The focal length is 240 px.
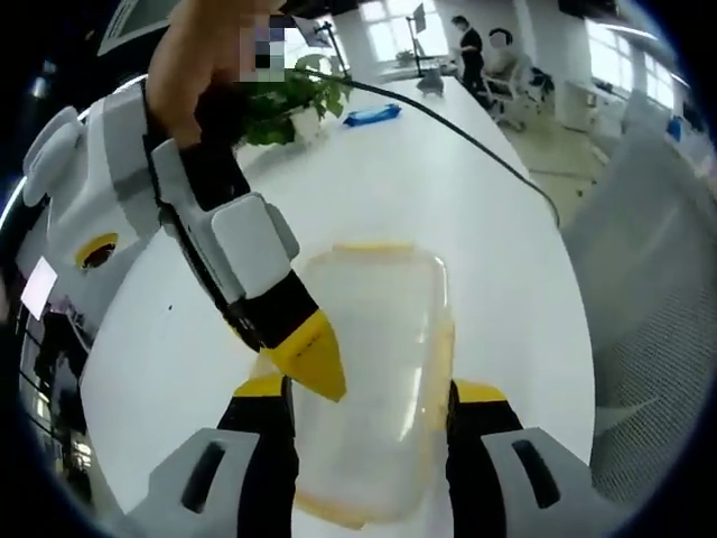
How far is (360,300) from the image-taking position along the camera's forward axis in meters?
0.236

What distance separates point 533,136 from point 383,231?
296.9 centimetres

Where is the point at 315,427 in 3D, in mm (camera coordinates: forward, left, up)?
(163, 42, -131)

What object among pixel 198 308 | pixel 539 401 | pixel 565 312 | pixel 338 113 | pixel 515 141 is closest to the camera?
pixel 539 401

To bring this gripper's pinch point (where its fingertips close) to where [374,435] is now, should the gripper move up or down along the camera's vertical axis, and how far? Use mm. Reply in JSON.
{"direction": "down", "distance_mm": 76}

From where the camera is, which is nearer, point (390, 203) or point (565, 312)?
point (565, 312)

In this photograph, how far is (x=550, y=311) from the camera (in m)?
0.169

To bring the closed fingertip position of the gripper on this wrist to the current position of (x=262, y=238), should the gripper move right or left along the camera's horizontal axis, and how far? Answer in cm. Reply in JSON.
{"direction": "left", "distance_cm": 3.1}

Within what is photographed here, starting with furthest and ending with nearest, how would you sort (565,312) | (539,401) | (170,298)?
1. (170,298)
2. (565,312)
3. (539,401)

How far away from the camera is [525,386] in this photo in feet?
0.457

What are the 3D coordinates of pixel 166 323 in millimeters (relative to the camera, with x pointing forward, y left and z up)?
(303, 355, -95)

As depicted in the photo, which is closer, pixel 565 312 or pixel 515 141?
pixel 565 312

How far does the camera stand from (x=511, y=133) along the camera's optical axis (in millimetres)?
2029

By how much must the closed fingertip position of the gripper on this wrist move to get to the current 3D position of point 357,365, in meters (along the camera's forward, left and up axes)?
(0.068, 0.004, -0.032)

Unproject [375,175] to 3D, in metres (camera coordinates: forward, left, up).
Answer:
(0.391, -0.017, 0.164)

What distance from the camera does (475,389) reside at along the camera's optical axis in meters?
0.086

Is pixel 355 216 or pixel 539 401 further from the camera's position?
pixel 355 216

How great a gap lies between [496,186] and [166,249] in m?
0.810

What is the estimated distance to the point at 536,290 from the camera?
0.186 metres

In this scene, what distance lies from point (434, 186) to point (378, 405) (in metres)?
0.296

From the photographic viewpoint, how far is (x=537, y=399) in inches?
5.06

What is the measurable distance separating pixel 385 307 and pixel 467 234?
127 mm

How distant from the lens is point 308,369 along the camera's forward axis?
8.8 centimetres

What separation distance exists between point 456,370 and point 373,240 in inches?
6.99

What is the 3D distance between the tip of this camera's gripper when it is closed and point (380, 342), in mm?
80

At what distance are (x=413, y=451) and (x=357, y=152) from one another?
524 millimetres

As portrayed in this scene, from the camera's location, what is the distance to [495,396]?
0.078m
